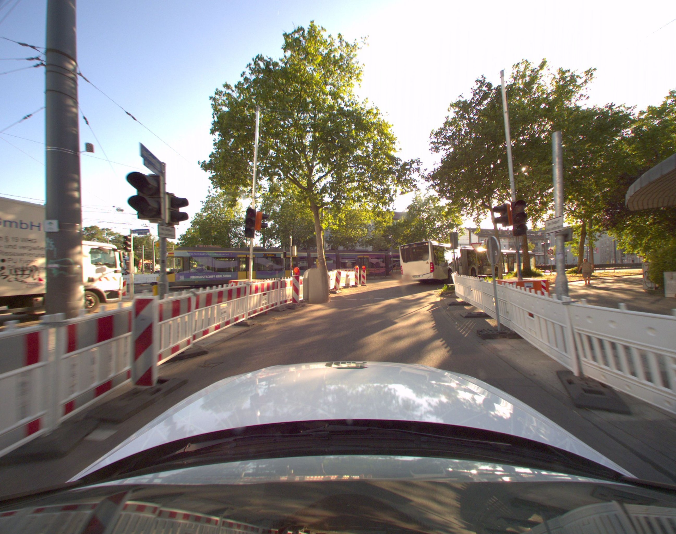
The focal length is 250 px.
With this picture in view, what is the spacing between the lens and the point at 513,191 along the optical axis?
6.40 metres

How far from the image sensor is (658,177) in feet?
17.8

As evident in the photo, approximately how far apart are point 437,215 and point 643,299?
150 ft

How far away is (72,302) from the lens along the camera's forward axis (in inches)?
259

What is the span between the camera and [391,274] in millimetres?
30757

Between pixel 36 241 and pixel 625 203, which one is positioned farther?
pixel 625 203

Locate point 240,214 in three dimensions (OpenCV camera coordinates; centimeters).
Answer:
(-2214, -1087, 5470)

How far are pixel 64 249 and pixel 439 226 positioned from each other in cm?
5373

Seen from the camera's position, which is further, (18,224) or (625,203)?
(625,203)

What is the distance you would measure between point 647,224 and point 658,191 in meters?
7.65

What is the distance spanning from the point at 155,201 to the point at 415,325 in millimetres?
6127

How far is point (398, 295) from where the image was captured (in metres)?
12.9

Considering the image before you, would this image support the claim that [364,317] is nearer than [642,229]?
Yes

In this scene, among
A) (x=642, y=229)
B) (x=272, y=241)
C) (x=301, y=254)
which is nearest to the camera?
(x=642, y=229)

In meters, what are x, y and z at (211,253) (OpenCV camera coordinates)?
(-10.62, -1.00, 20.47)

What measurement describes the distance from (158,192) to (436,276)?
642 inches

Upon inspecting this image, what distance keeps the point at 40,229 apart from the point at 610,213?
69.2ft

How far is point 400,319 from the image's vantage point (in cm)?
740

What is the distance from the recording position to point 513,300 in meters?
5.00

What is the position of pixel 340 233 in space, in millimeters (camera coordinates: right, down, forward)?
(-345, -5944, 47248)

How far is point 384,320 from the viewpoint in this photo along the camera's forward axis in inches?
282

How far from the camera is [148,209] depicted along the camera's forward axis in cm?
437

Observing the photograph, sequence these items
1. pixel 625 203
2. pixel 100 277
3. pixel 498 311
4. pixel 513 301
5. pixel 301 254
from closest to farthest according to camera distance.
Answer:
pixel 513 301, pixel 498 311, pixel 625 203, pixel 100 277, pixel 301 254
